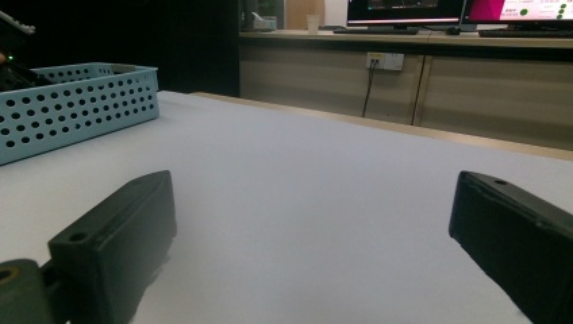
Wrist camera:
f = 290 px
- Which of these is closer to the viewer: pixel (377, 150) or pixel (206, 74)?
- Pixel (377, 150), by the look of it.
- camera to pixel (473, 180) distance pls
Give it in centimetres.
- Roughly 8.3 centimetres.
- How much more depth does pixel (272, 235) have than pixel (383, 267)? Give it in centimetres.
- Around 3.2 centimetres, I think.
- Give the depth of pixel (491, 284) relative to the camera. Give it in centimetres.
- Looks like 19.0 centimetres.
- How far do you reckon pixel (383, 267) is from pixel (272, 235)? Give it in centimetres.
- About 8.7 centimetres, straight-line.
